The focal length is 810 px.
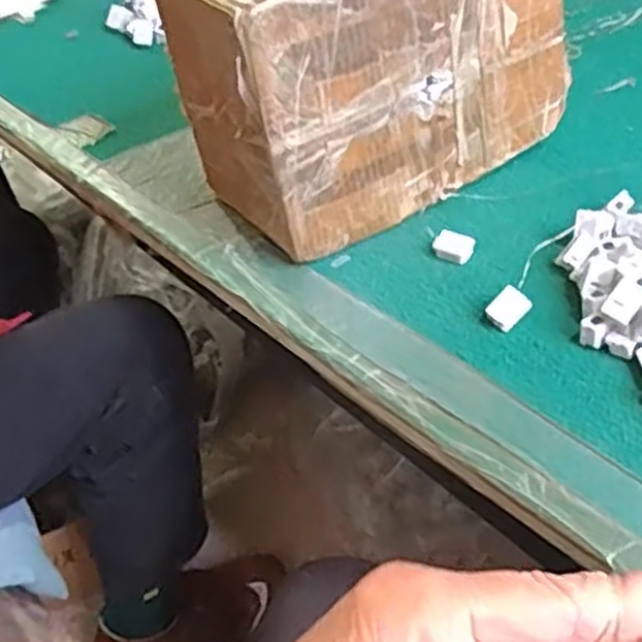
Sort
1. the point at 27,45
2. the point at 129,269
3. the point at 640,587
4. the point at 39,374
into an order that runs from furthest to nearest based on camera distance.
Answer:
the point at 129,269
the point at 27,45
the point at 39,374
the point at 640,587

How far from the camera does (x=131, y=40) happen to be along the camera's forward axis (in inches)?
37.22

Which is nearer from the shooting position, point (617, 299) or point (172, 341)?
point (617, 299)

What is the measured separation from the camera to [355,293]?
0.597m

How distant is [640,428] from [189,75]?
40.4cm

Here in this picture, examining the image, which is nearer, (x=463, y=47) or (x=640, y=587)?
(x=640, y=587)

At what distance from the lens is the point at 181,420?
0.807 m

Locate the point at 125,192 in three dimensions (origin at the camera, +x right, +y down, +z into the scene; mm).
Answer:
(-170, -113, 730)

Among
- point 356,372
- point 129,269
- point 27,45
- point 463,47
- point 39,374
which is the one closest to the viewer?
point 356,372

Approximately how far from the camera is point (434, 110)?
1.995 feet

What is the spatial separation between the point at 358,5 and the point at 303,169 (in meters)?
0.114

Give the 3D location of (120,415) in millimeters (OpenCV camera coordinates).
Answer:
(-178, 85, 746)

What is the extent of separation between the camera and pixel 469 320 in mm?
558

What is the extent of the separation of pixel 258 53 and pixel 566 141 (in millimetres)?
328

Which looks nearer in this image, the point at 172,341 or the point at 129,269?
the point at 172,341

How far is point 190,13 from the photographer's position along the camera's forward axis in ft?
1.846

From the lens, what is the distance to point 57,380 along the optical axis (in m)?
0.710

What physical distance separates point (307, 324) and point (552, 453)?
0.642 feet

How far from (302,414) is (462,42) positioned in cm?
80.2

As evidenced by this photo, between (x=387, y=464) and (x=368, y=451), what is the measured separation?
3.3cm

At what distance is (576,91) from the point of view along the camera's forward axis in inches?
30.60

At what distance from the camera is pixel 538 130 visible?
68.7cm

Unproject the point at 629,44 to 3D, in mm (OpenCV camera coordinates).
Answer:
(332, -298, 844)
